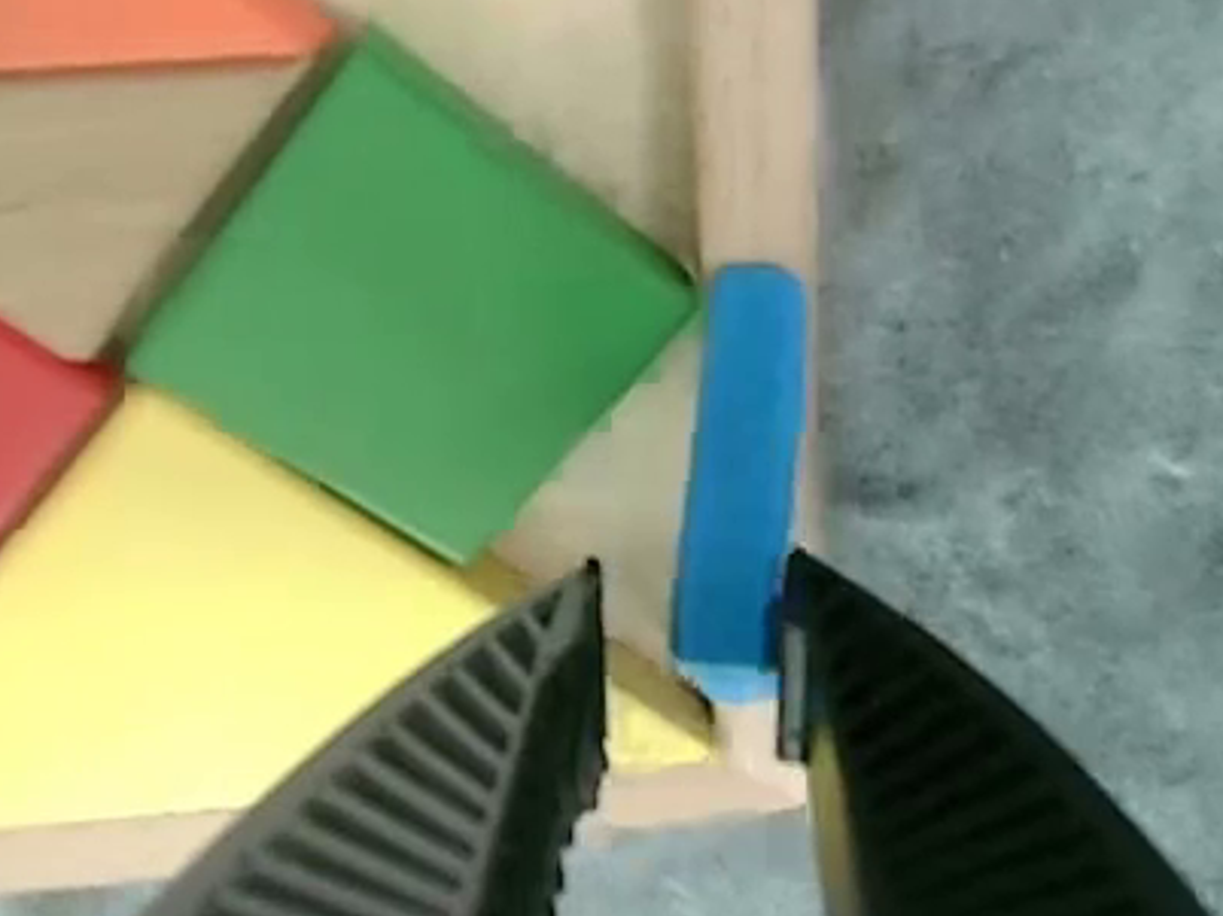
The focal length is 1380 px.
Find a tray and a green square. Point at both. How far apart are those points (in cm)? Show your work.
Tray: pixel (749, 4), depth ≈ 10.6 cm
Green square: pixel (406, 293), depth ≈ 11.5 cm
Gap across the image ≈ 3.6 cm
Depth gap = 11.5 - 10.6 = 0.9 cm
Distance = sqrt(gap across the image^2 + depth gap^2) = sqrt(3.6^2 + 0.9^2) = 3.7 cm
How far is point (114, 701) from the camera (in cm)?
13.2
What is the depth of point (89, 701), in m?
0.13
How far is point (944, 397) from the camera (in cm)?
13.9
